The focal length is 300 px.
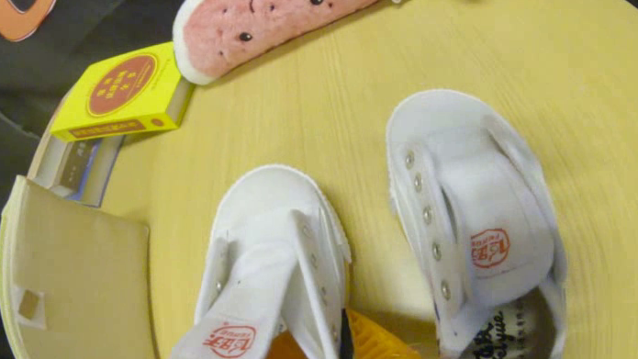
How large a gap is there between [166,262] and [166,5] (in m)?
0.61

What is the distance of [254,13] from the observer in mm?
268

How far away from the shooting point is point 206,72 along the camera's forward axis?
1.107ft

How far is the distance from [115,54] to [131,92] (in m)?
0.38

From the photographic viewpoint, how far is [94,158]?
413 mm

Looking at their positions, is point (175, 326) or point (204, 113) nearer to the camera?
point (175, 326)

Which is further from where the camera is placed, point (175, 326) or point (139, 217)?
point (139, 217)

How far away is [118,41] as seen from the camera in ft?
1.73

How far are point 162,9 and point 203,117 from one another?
1.407ft

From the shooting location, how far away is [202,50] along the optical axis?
11.92 inches

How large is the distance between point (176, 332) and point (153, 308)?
5.0 cm

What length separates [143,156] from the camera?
38.8 cm

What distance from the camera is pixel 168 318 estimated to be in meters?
0.25

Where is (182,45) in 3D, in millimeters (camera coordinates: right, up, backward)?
(-172, 189, -301)

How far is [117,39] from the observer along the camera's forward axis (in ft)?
1.70

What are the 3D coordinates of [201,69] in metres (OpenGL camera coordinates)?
(-0.152, 0.160, -0.331)

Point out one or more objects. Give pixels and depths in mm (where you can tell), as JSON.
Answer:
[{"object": "yellow carton", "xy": [124, 94], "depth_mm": 365}, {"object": "wooden table", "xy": [627, 151]}, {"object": "storage box", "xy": [76, 298]}, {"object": "watermelon plush", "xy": [284, 4]}]
